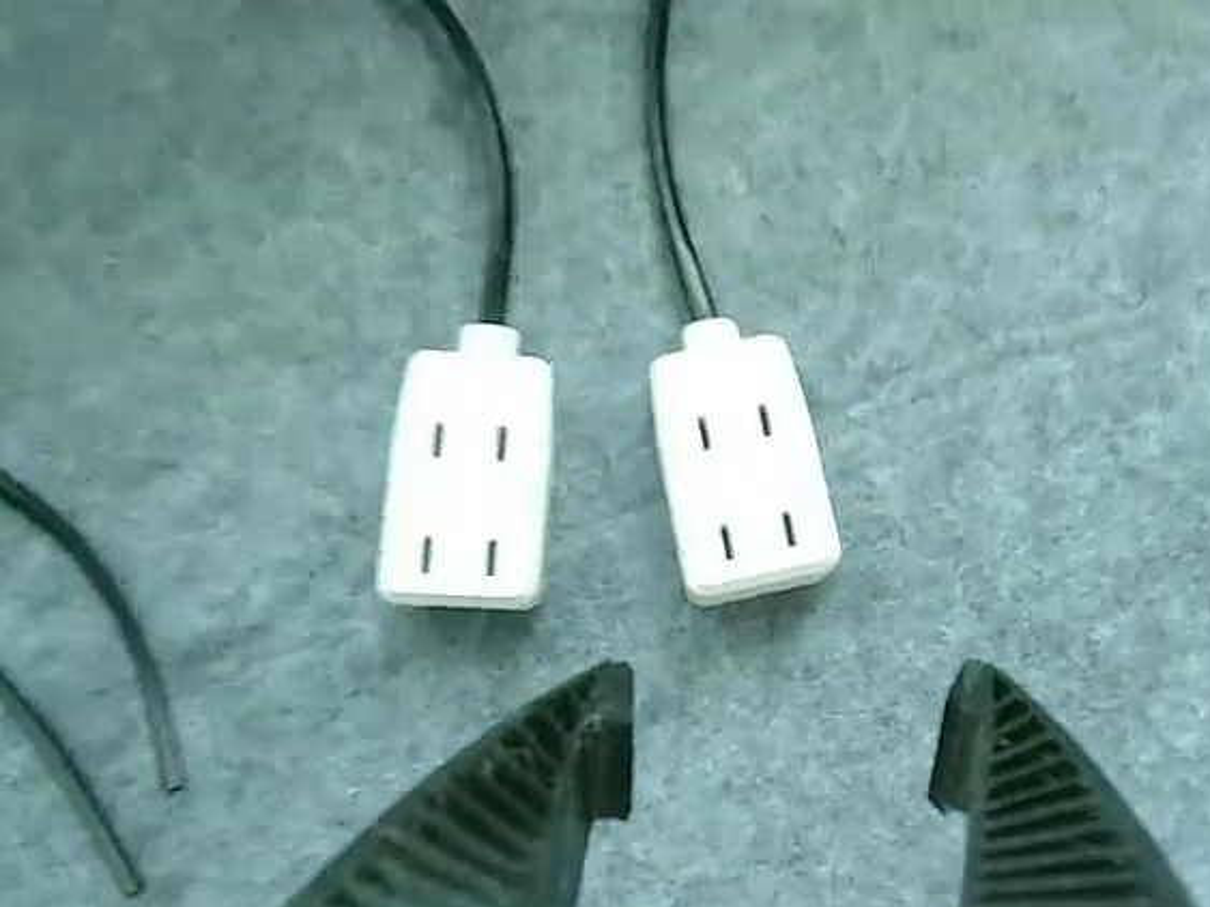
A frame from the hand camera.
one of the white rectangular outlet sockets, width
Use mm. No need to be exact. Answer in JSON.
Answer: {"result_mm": 31}
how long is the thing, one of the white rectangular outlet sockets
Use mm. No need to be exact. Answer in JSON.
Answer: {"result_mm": 57}
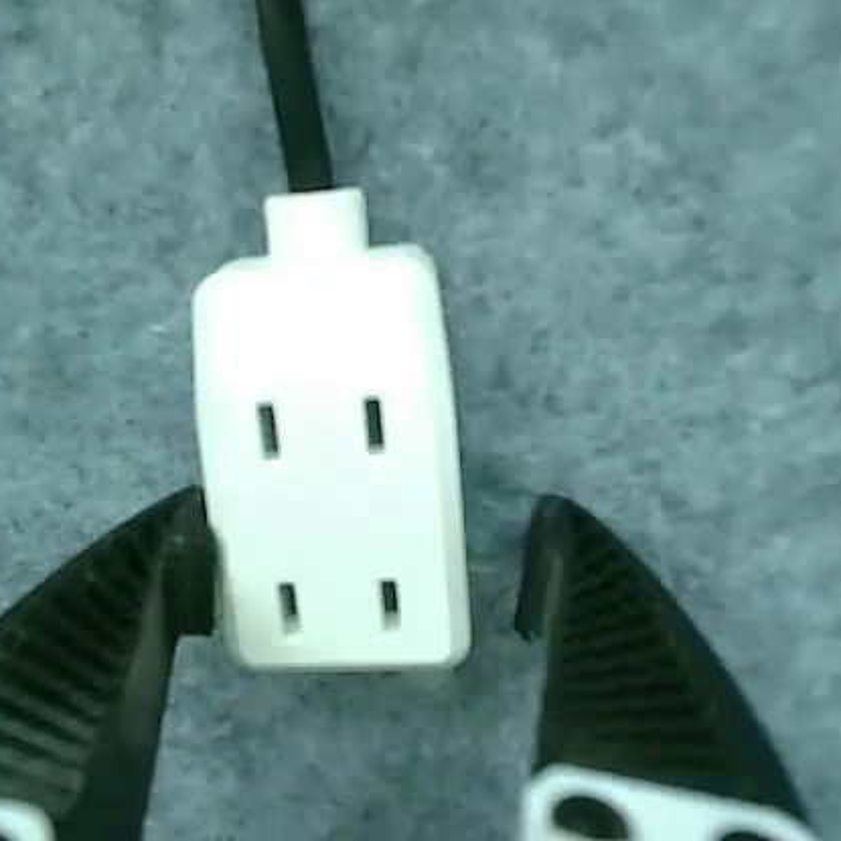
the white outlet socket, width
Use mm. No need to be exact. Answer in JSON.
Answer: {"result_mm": 30}
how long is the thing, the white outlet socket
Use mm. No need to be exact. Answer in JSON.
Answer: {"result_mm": 57}
